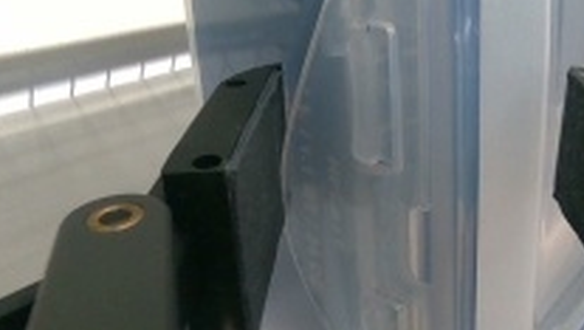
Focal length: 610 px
Is it the case that the point at (447,60) lies farther from the camera than the point at (297,314)? Answer: no
Is it the case that the point at (83,83) lies farther from the camera than the container near (576,4)? Answer: yes
Is it the case that the point at (148,133) lies farther from the camera than the point at (142,317)? Answer: yes
Is it the case that the point at (308,311) lies farther from the camera than the point at (523,4)? Answer: yes
The container near (576,4) and the point at (297,314): distance? Reply in plain English. Answer: It's about 10.0 centimeters.
how far the point at (148,133) from the point at (142,317)
Reply in plain English. Answer: Roughly 37.8 centimeters in a straight line.
